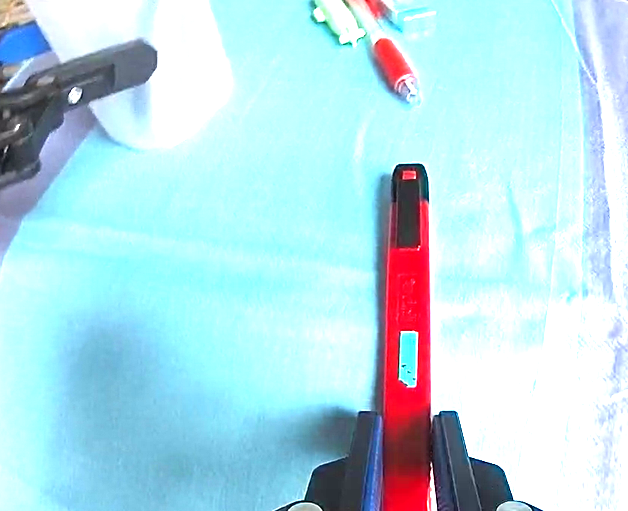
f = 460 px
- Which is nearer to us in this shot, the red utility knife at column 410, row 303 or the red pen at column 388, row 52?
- Pretty sure it's the red utility knife.
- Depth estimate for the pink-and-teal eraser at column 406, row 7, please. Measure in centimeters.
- About 22.4 cm from the camera.
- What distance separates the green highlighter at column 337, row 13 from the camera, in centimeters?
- Depth: 23.0 cm.
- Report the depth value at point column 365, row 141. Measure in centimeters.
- Roughly 18.4 cm.
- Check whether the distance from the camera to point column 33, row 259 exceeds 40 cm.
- No.
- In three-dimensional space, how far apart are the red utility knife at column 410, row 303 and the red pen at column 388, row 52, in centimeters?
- Best guess: 13.0 cm.
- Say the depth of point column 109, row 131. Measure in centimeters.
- Looks like 21.1 cm.
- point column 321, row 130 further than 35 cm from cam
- No.
